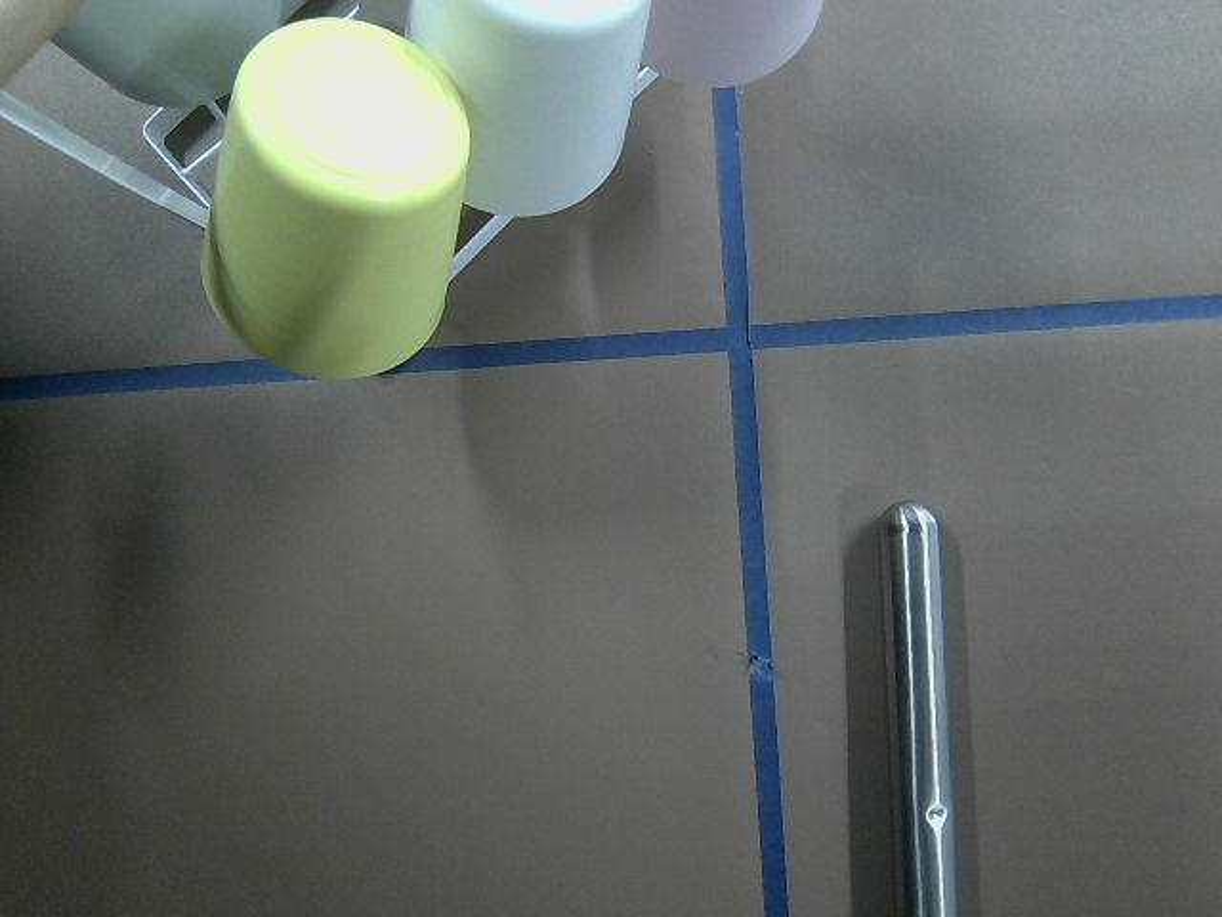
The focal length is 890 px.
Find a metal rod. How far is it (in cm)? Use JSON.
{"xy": [909, 526], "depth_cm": 34.4}
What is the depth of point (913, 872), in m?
0.345
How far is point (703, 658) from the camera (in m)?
0.362
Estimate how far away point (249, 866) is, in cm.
36.7
